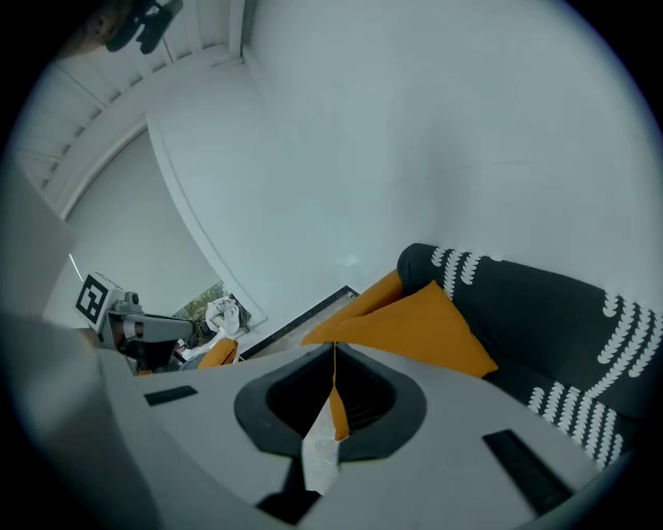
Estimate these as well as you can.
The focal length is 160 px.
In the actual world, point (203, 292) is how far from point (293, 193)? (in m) 1.29 m
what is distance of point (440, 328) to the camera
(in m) 0.42 m
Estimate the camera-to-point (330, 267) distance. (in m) 1.58 m
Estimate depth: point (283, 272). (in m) 1.40 m
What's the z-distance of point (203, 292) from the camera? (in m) 1.26 m
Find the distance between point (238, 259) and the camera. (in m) 1.20 m
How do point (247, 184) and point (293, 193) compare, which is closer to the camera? Point (247, 184)
